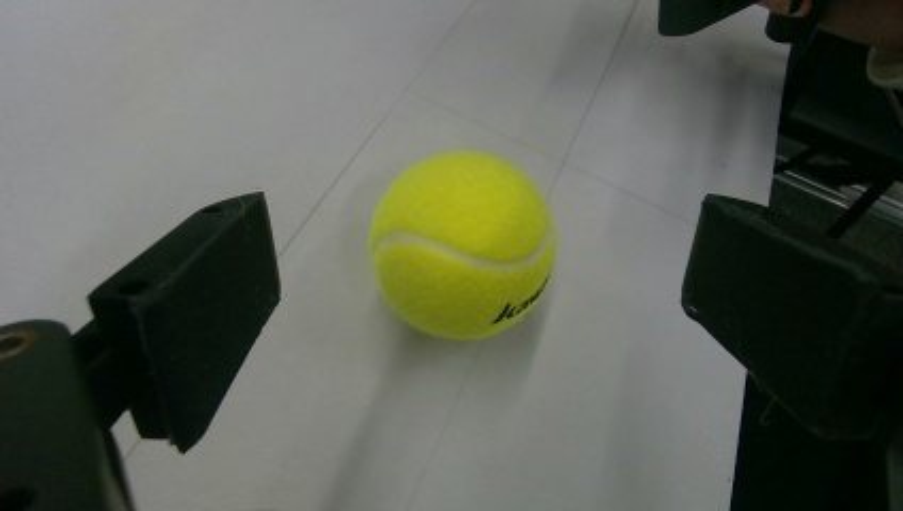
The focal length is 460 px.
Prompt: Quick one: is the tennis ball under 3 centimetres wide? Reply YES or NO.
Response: NO

